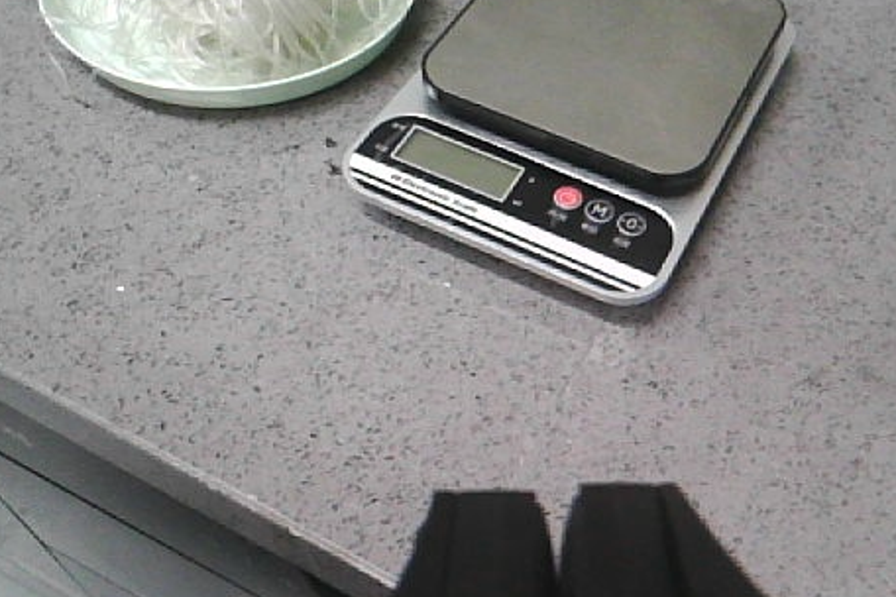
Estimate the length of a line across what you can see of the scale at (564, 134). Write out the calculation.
Physical span ≈ 14.0 cm
Edge pixels: (444, 32), (722, 174)
Span in the image = sqrt((722 - 444)^2 + (174 - 32)^2) = 312 px
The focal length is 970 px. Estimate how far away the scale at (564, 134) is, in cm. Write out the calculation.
Depth = focal length * physical span / span in the image = 970 * 14.0 / 312 = 43.5 cm
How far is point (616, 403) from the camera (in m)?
0.371
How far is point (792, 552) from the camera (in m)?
0.339
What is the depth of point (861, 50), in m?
0.506
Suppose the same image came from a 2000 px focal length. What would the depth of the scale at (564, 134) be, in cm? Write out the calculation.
Depth = focal length * physical span / span in the image = 2000 * 14.0 / 312 = 89.7 cm
